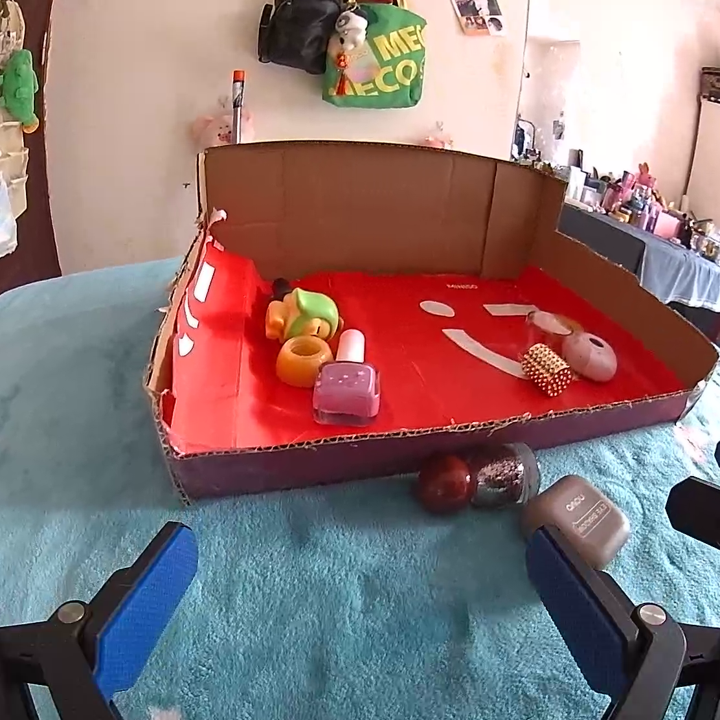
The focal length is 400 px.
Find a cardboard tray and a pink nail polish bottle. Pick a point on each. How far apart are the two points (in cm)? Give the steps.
Cardboard tray: at (379, 226), depth ≈ 35.5 cm
Pink nail polish bottle: at (346, 395), depth ≈ 20.8 cm
Gap across the image ≈ 17.3 cm
Depth gap = 35.5 - 20.8 = 14.7 cm
Distance = √(gap across the image² + depth gap²) = √(17.3² + 14.7²) = 22.7 cm
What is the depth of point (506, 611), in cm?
14.0
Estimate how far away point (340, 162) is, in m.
0.307
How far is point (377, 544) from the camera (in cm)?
16.3
